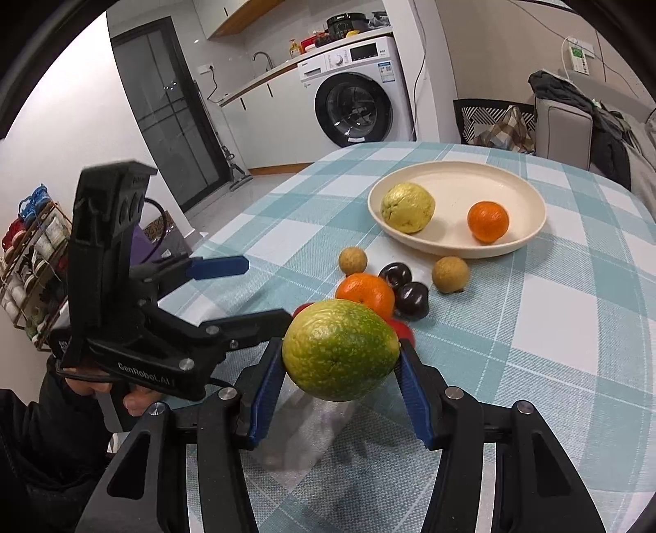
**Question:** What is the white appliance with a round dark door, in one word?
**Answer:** Washer

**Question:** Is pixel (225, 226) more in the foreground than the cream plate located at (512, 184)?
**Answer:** Nope.

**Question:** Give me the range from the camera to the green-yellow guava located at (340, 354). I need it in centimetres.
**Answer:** 9.2

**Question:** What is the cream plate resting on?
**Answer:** A checked tablecloth

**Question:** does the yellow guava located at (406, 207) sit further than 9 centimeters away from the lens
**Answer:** Yep.

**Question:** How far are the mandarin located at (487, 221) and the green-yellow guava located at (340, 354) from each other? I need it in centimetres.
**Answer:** 17.3

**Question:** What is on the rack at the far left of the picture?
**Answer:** Several pairs of shoes

